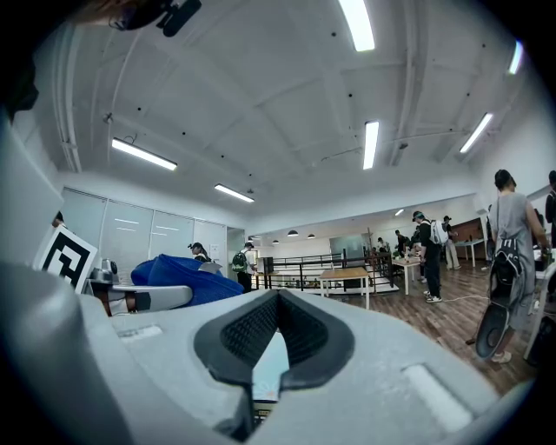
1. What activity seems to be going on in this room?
People standing around in a workspace
2. Is the spot at pixel [334, 196] more distant from the camera than 7 m? True or false?
false
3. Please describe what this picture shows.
A fisheye view past a pale gripper with dark fingers shows a large white room with strip lights, wooden tables, a railing and several people standing about.
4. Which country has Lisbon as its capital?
Portugal
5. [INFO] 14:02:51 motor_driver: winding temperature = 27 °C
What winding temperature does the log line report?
The log reports a winding temperature of 27 °C.
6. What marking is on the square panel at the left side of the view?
A black and white square-patterned marker
